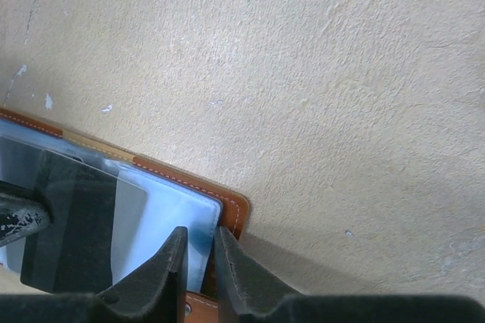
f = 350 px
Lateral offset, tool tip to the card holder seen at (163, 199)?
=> 1.7 cm left
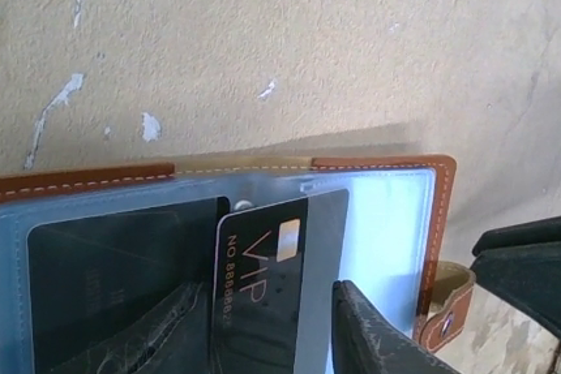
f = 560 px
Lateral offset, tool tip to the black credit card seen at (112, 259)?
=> 3.6 cm left
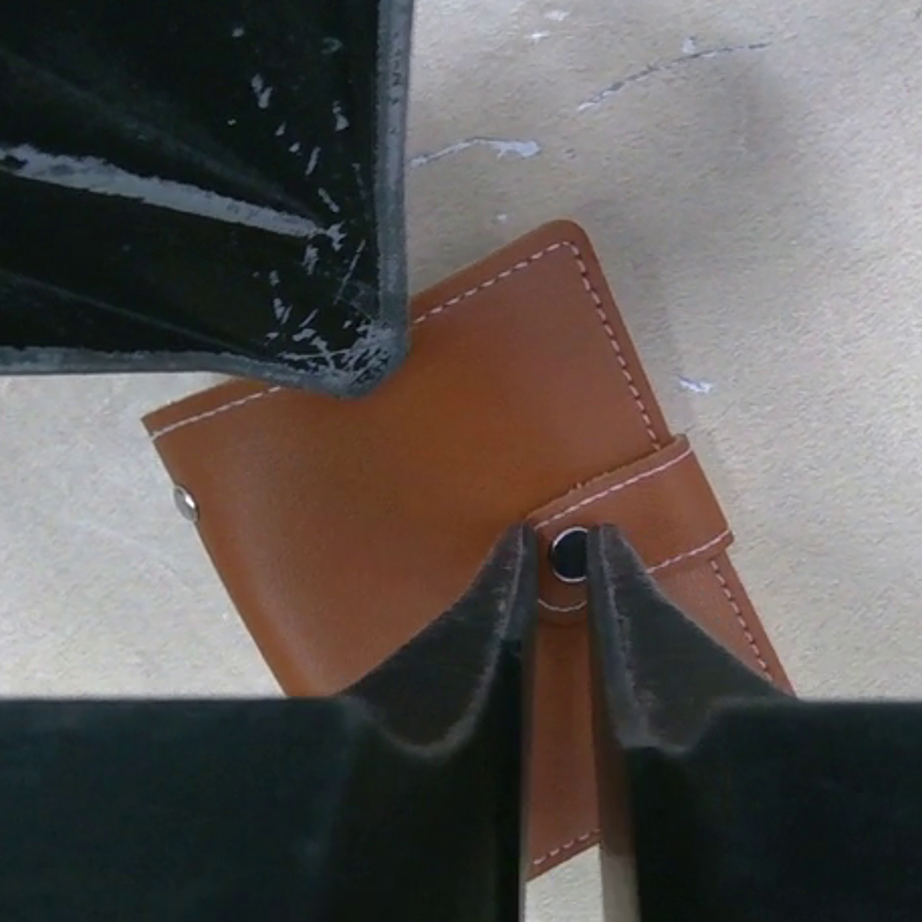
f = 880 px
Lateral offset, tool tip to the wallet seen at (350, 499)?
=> 3.6 cm left
